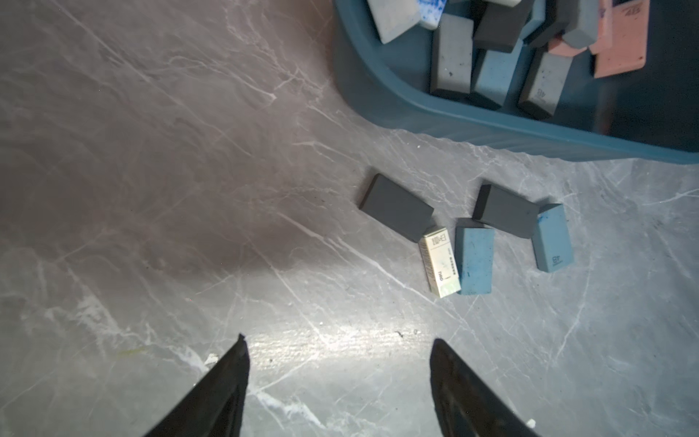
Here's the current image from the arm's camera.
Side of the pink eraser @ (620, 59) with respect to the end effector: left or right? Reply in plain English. In this image, the pink eraser @ (620, 59) sits on the gripper's right.
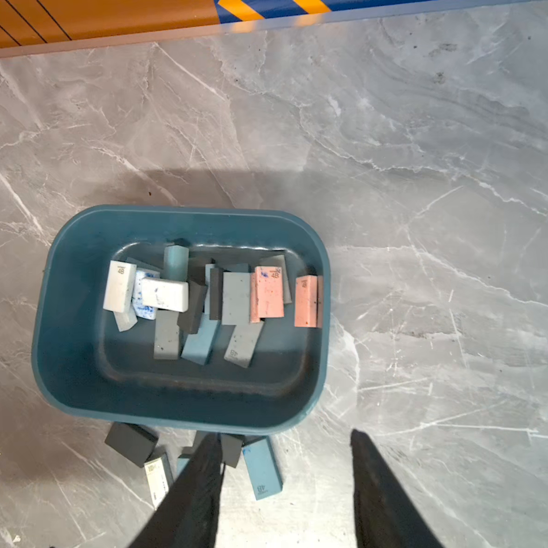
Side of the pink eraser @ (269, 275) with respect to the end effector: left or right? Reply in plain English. In this image, the pink eraser @ (269, 275) sits on the gripper's left.
